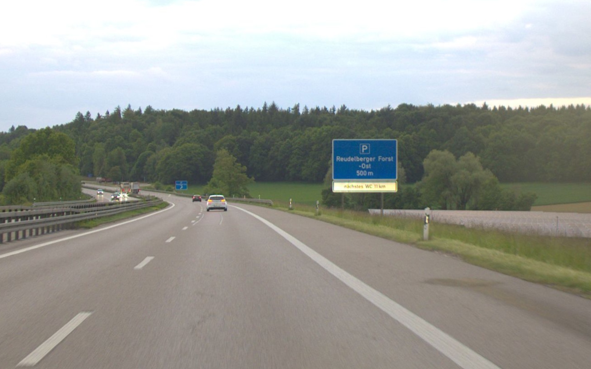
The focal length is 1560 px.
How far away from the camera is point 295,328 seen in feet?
56.4

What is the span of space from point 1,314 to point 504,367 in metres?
7.85

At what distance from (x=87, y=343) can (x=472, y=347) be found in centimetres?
379

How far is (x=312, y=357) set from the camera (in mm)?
14191

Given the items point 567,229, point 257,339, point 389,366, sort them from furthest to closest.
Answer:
point 567,229
point 257,339
point 389,366

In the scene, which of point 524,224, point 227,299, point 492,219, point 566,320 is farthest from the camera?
point 492,219

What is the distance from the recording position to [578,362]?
546 inches

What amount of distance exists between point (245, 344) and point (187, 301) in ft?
19.5

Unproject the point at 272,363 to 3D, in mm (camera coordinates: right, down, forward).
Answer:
(-196, 1563, 13667)

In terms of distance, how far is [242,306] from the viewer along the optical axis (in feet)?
66.5

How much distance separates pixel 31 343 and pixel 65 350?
61cm

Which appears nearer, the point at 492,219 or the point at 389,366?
the point at 389,366

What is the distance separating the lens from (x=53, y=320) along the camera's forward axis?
59.8 feet

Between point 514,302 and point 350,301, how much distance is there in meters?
2.20

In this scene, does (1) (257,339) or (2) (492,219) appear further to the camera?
(2) (492,219)

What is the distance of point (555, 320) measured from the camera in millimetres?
18299

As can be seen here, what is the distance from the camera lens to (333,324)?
1766 cm

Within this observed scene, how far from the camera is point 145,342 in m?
15.5

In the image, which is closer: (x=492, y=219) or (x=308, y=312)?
(x=308, y=312)

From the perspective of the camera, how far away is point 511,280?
2589 centimetres

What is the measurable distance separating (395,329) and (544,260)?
1500 centimetres

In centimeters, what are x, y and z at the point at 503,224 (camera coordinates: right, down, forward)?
(570, 110, 4292)

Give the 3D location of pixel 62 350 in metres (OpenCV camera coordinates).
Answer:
(-2.23, 1.57, 14.84)
